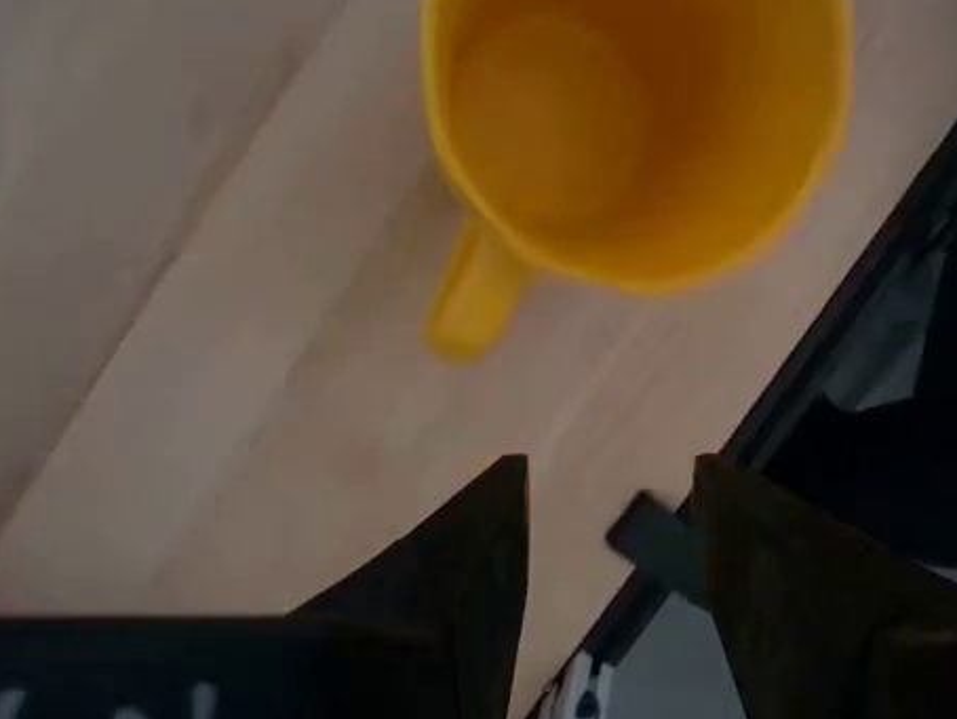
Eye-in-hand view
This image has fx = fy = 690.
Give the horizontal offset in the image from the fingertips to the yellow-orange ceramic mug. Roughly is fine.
17 mm right
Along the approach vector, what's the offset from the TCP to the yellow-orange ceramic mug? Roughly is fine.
150 mm
